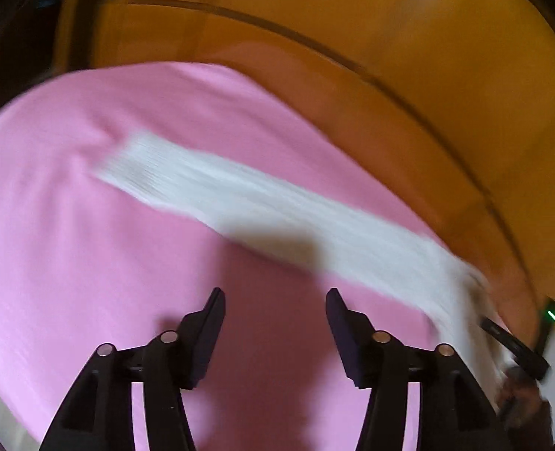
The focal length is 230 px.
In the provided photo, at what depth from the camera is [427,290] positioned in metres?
0.27

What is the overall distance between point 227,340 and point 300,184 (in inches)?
7.42

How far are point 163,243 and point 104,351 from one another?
0.322 ft

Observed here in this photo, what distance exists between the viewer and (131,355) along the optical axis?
6.5cm

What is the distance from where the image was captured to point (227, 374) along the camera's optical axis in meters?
0.12

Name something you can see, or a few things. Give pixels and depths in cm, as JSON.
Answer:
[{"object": "pink sheet", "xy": [91, 249], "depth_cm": 11.9}, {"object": "wooden board", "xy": [425, 82], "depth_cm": 29.1}]

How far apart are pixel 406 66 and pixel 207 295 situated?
463 millimetres

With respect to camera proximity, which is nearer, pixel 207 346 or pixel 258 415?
pixel 207 346

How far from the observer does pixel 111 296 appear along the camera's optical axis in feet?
0.36

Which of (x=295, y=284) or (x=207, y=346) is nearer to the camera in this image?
(x=207, y=346)

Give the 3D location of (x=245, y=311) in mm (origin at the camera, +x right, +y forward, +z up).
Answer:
(-22, 150, -60)

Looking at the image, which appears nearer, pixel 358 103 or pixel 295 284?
pixel 295 284

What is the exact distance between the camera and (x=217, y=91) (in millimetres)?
322

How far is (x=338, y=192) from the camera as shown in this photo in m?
0.30

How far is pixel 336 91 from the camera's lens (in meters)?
0.39

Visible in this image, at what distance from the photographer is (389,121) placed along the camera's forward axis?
0.38 meters

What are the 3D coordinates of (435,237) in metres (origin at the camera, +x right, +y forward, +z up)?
(0.361, 0.433, -0.023)

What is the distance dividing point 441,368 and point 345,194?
10.72 inches
